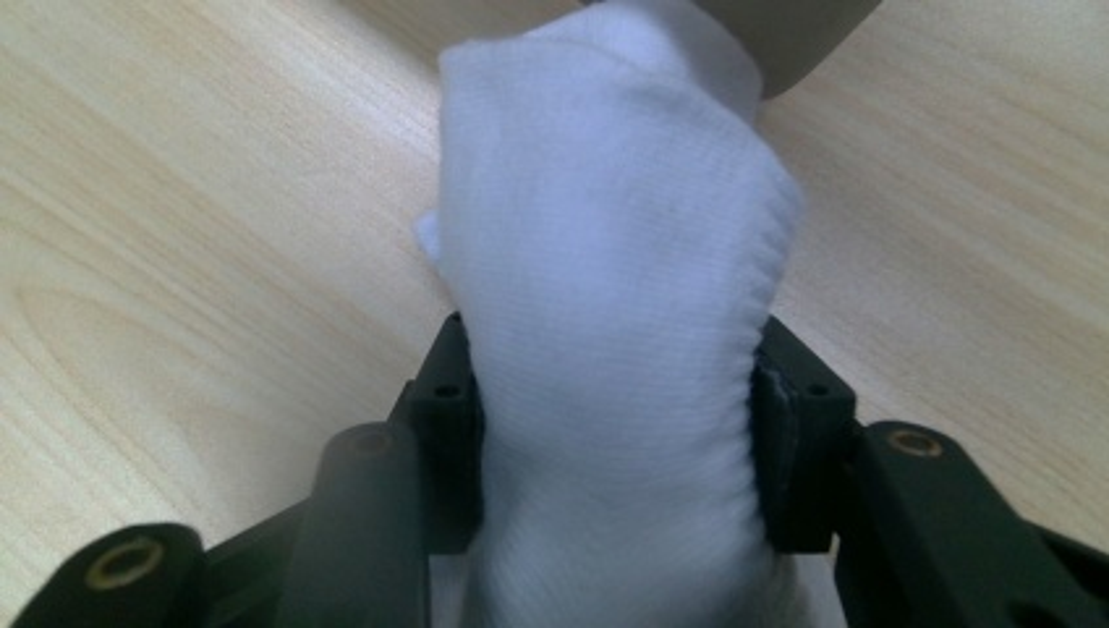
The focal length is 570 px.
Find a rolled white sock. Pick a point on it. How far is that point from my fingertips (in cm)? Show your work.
Where the fingertips would meet: pixel (598, 357), depth ≈ 11.2 cm
Rolled white sock: pixel (615, 262), depth ≈ 6.9 cm
Forward = object depth − fingertip depth = 6.9 − 11.2 = -4.3 cm
Right of the fingertips ≈ -0.1 cm
Down from the fingertips ≈ -1.5 cm
Total distance = √(forward² + right² + down²) = √((-4.3)² + (-0.1)² + (-1.5)²) = 4.6 cm
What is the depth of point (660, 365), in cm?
7.0
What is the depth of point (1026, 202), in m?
0.113
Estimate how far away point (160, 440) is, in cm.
11.2
